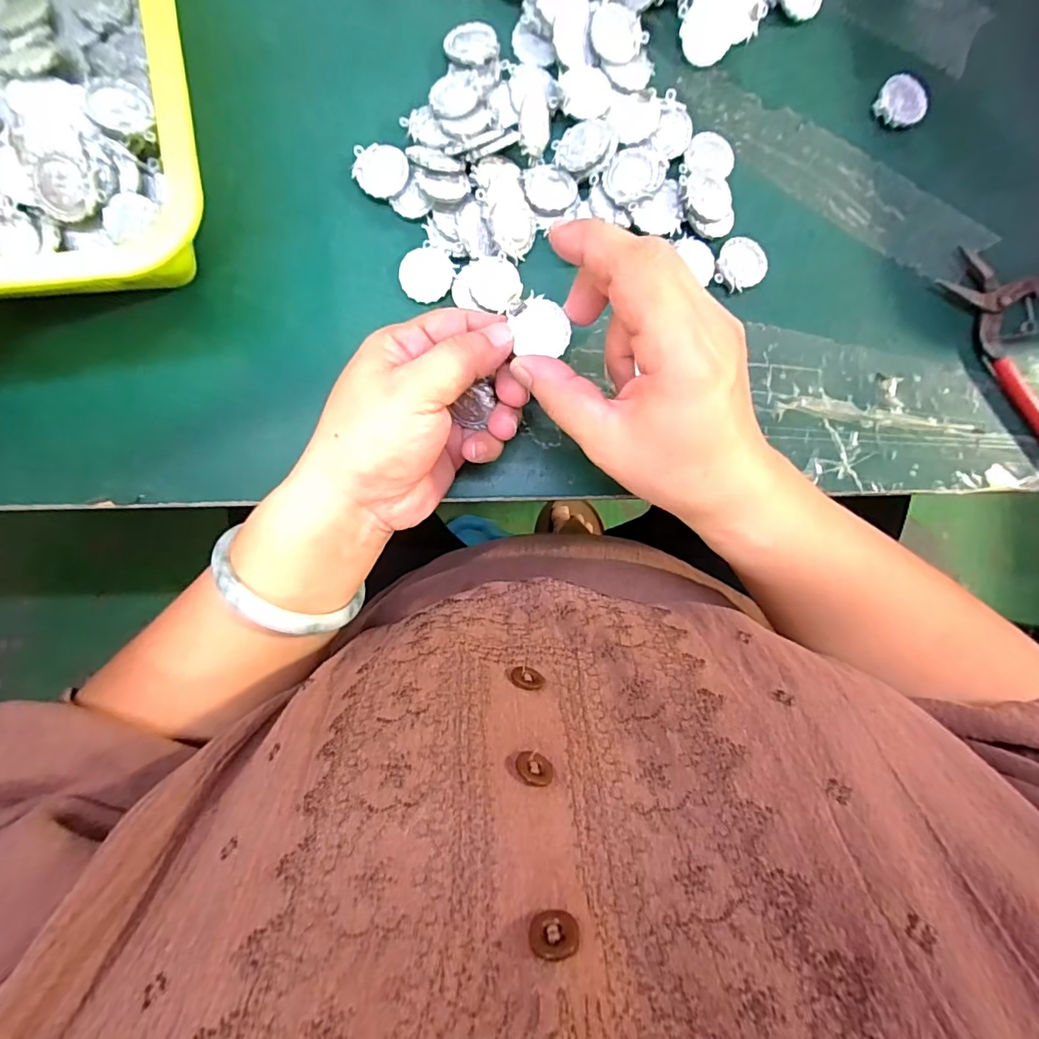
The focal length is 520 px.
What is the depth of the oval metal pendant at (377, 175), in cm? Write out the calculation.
Edges: (351, 172), (410, 172)
True size ≈ 3.1 cm
Size in pixels = 410 - 351 = 59 px
Distance = focal length · true size / size in pixels = 520 · 3.1 / 59 = 27.3 cm
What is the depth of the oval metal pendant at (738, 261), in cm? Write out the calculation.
Edges: (740, 236), (740, 292)
True size ≈ 3.1 cm
Size in pixels = 292 - 236 = 56 px
Distance = focal length · true size / size in pixels = 520 · 3.1 / 56 = 28.8 cm
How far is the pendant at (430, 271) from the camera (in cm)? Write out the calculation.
Edges: (426, 246), (426, 304)
True size ≈ 3.1 cm
Size in pixels = 304 - 246 = 58 px
Distance = focal length · true size / size in pixels = 520 · 3.1 / 58 = 27.8 cm
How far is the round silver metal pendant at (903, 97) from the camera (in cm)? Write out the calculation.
Edges: (871, 105), (928, 105)
True size ≈ 3.2 cm
Size in pixels = 928 - 871 = 57 px
Distance = focal length · true size / size in pixels = 520 · 3.2 / 57 = 29.2 cm
